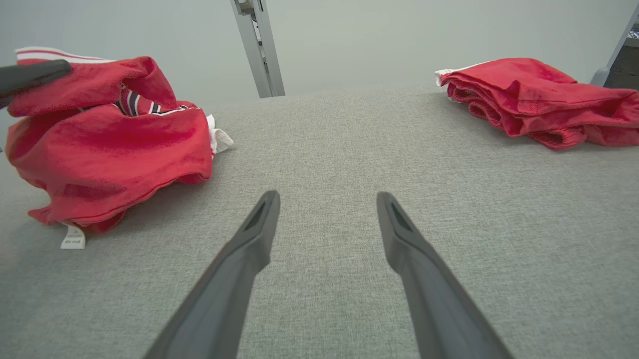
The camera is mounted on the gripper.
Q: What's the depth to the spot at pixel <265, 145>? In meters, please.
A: about 0.279 m
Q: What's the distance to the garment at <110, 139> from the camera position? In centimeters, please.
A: about 20.4 cm
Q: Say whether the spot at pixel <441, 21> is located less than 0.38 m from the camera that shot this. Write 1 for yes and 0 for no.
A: 0
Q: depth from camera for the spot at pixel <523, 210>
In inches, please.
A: about 7.1 in
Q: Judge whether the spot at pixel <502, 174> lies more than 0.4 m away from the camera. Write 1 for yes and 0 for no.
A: 0
